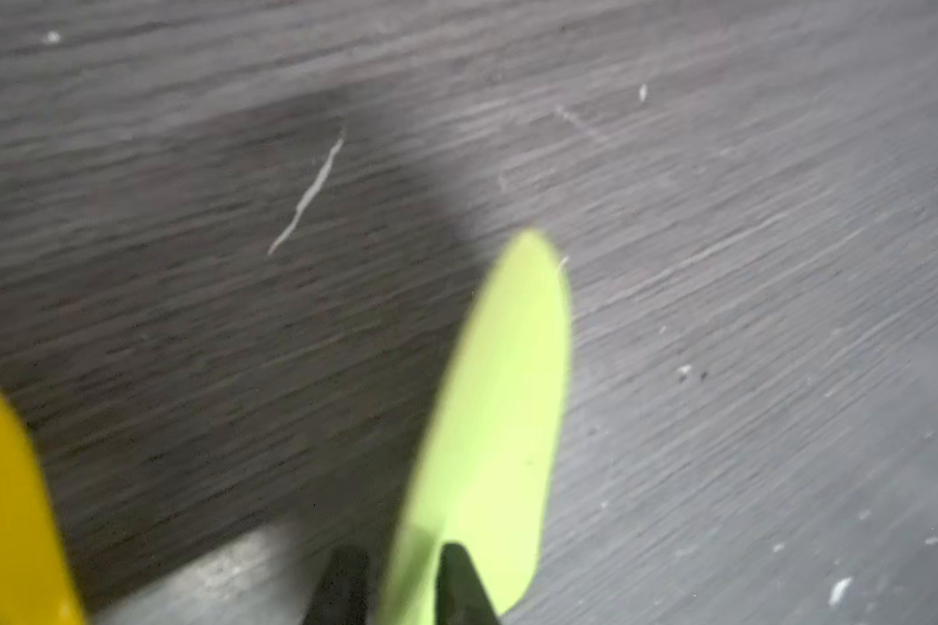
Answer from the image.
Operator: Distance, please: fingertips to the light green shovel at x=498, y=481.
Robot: roughly 30 mm
